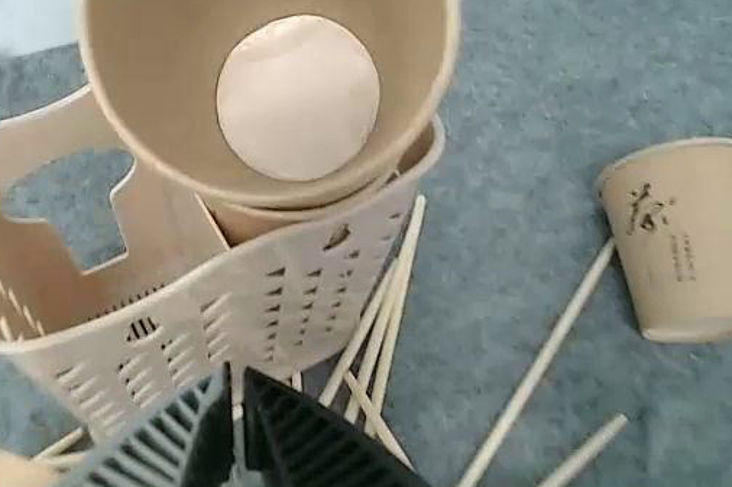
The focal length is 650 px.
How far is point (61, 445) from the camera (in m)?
0.31
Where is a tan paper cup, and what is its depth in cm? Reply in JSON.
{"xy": [680, 198], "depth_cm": 33.0}
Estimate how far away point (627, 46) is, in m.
0.42
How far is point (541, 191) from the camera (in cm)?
37.6
